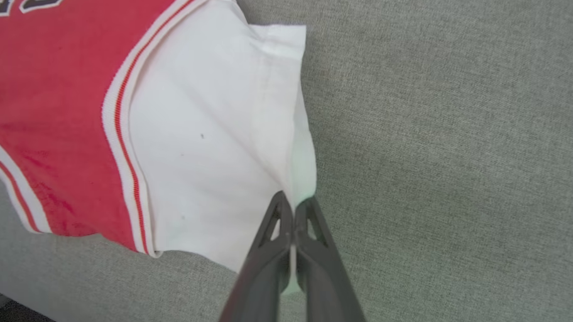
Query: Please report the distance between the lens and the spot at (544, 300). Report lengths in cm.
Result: 15.1cm
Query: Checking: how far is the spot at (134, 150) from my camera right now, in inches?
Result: 6.3in
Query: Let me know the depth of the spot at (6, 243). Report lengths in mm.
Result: 208mm
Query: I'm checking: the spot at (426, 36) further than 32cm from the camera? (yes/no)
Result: no
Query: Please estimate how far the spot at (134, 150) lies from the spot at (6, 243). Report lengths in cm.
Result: 13.7cm
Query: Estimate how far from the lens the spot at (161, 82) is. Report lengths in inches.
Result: 5.9in
